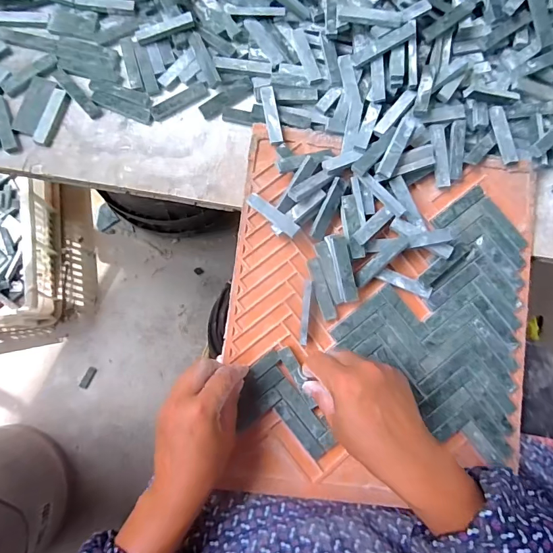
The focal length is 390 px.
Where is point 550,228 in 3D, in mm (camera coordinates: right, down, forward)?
(283, -49, 406)

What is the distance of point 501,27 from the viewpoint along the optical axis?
414 mm

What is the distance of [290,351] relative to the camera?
15.12 inches

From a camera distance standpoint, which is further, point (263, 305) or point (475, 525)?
point (263, 305)

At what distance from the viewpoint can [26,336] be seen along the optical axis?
32.62 inches

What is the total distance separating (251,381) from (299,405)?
52 mm

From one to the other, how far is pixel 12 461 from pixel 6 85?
1.908ft

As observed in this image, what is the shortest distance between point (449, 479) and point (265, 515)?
6.74 inches

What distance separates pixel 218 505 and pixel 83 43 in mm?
490

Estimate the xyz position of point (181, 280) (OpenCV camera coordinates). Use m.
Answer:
(-0.208, 0.008, 0.861)

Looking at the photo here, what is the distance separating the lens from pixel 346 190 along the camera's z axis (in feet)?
1.30

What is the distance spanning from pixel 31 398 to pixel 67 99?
65.6cm

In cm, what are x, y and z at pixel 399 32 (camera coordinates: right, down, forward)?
(12.0, -23.8, 38.5)

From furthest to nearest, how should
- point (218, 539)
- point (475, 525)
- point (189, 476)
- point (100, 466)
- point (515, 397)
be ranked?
point (100, 466) → point (515, 397) → point (218, 539) → point (189, 476) → point (475, 525)

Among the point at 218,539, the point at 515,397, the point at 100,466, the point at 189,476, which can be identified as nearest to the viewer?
the point at 189,476

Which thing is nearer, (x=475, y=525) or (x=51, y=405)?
(x=475, y=525)

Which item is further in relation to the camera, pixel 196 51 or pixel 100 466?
pixel 100 466

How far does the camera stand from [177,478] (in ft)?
1.03

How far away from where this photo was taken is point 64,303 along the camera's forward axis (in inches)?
33.39

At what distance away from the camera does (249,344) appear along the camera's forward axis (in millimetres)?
395

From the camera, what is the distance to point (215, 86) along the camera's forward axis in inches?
16.41

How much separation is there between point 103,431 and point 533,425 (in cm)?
75.8

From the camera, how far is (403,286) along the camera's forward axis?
15.38 inches
